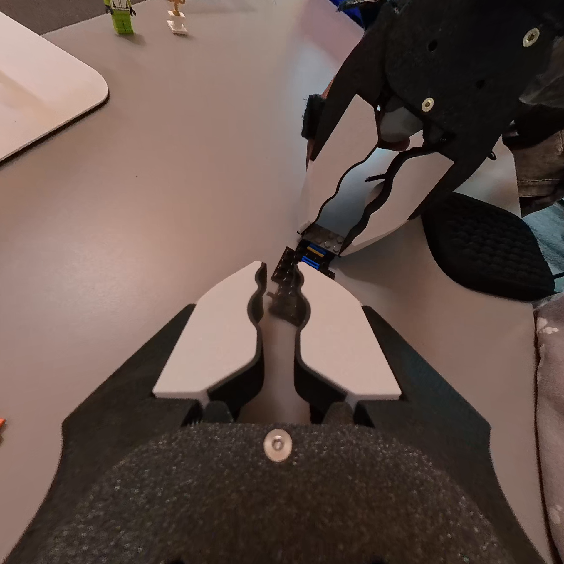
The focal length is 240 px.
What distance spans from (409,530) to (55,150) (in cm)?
25.9

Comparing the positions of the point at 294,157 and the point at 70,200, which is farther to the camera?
the point at 294,157

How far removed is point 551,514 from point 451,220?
0.262m

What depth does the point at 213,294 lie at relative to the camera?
9.9cm

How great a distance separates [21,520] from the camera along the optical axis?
0.101 meters

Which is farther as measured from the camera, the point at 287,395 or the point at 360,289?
the point at 360,289

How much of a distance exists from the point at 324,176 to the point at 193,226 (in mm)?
103

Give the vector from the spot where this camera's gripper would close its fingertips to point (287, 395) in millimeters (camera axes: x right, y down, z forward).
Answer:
(5, 84, 13)

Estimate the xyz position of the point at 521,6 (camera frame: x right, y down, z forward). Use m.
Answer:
(0.103, -0.118, 0.102)

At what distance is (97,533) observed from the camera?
1.49 inches

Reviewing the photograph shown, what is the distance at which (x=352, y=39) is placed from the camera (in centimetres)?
42.4

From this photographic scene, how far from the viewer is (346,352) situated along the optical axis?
2.95 inches

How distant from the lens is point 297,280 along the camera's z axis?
4.60 inches

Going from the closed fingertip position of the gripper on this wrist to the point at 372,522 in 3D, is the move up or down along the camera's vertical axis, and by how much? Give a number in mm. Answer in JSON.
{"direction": "down", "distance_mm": 50}

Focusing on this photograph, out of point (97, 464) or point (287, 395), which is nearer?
point (97, 464)

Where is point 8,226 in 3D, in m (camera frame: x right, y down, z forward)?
(-0.162, -0.033, 0.141)

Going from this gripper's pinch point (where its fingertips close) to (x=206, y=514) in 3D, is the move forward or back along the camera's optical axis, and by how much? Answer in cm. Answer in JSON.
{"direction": "back", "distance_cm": 10.4}

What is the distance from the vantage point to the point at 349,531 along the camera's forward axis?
0.039 meters

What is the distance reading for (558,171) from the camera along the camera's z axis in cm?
63.4

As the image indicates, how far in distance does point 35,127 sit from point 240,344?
0.221 m

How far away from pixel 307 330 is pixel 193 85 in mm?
285

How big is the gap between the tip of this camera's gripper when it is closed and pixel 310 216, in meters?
0.055

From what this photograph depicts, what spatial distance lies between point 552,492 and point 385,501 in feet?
0.879

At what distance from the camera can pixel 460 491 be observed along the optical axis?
44mm

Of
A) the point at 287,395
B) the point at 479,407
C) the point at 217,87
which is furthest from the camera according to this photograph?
the point at 217,87

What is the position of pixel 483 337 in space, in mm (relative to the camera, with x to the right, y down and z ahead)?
(204, 56, 239)

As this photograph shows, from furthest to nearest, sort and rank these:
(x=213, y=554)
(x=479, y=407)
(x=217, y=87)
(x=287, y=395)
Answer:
(x=217, y=87), (x=479, y=407), (x=287, y=395), (x=213, y=554)
